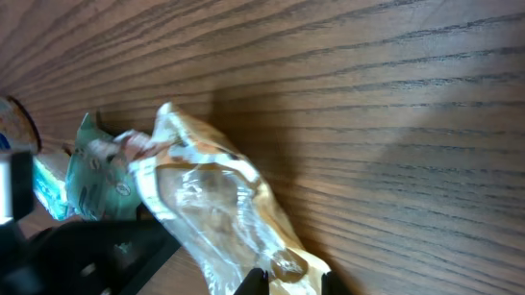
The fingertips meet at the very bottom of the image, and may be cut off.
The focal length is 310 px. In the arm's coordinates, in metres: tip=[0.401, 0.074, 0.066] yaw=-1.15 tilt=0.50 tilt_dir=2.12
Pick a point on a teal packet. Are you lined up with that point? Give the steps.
Teal packet: pixel (101, 190)
Where the gripper would land: (375, 183)
Error right in the picture: about -0.212 m
Error up in the picture: about -0.056 m
Picture right, in the arm's axes = (cos(yaw), sin(yaw)) = (cos(-1.15), sin(-1.15)) = (0.408, -0.913)
Picture up, in the arm's axes = (-sin(yaw), cos(yaw)) = (0.913, 0.408)
Move = error right * picture right + error up * picture up = -0.212 * (0.408, -0.913) + (-0.056) * (0.913, 0.408) = (-0.138, 0.171) m
Goal = tip + move = (0.401, 0.074) + (-0.138, 0.171) = (0.263, 0.245) m
Length of the move = sqrt((-0.138)^2 + 0.171^2) = 0.220 m
Lined up (within 0.02 m)? 0.220 >= 0.02, so no
